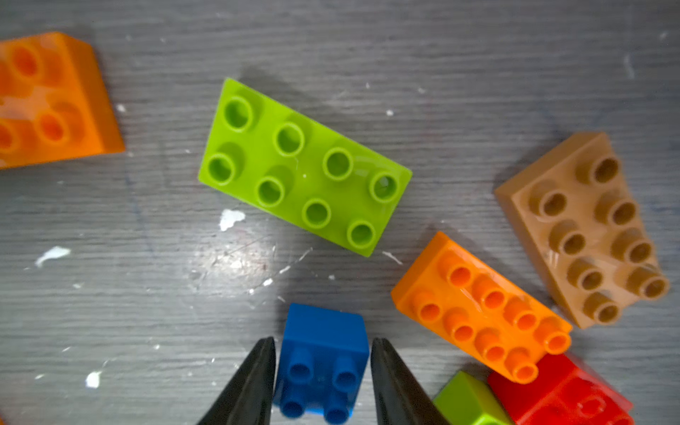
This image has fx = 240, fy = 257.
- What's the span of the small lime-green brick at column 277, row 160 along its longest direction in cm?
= 6.1
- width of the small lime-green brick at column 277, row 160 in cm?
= 3.0
